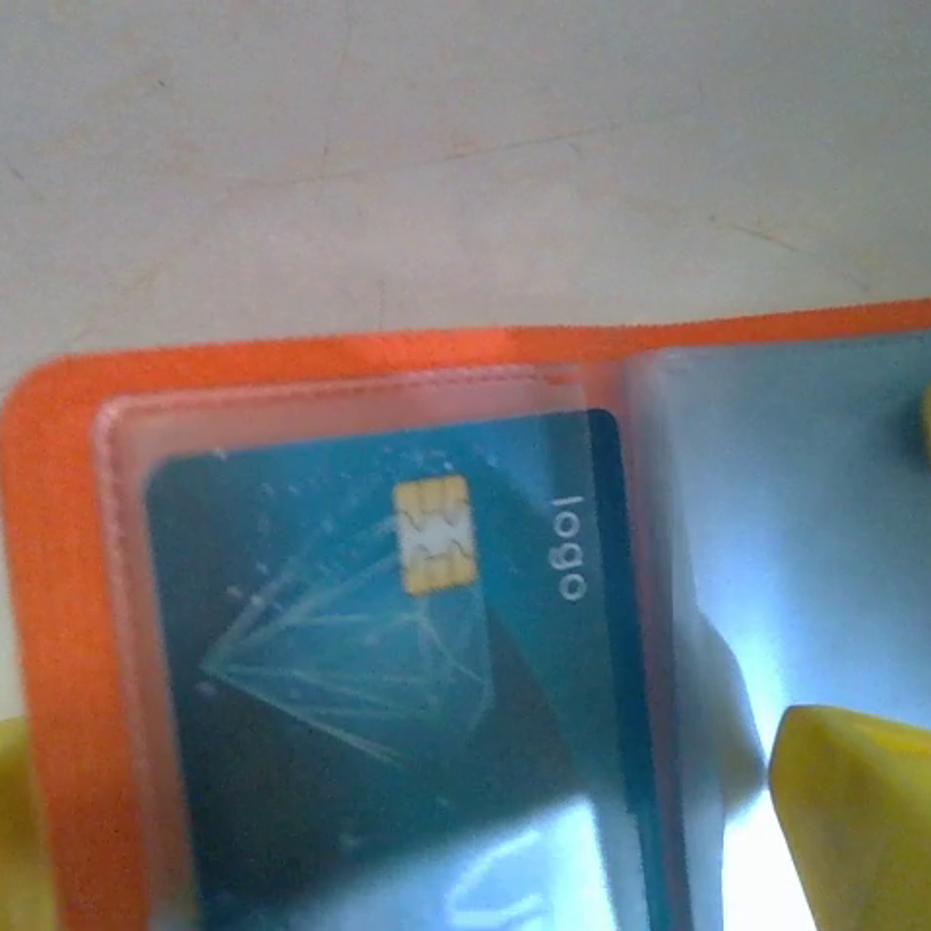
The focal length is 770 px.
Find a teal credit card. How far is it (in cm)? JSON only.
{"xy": [398, 611], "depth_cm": 8.5}
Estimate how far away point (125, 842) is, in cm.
8.0
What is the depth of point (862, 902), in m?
0.075
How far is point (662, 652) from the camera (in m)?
0.094
